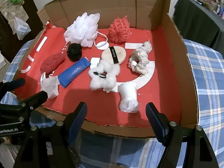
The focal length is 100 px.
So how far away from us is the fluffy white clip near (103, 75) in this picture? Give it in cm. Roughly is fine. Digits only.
18
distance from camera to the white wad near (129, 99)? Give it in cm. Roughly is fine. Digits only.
14
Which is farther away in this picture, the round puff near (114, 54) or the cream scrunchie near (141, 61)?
round puff
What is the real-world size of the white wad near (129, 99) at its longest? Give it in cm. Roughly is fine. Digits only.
5
